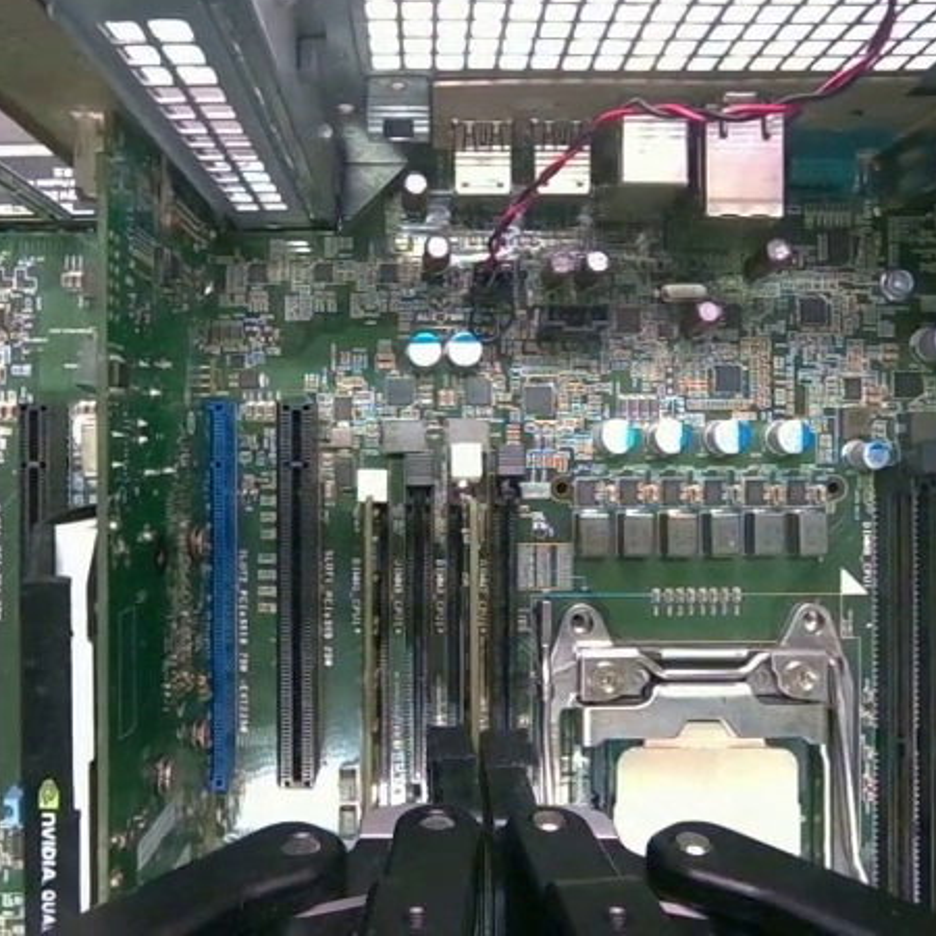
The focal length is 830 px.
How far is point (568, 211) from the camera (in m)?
0.195
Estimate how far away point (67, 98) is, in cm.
12.7
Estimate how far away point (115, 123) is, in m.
0.133
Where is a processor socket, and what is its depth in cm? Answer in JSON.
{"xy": [708, 801], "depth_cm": 19.1}
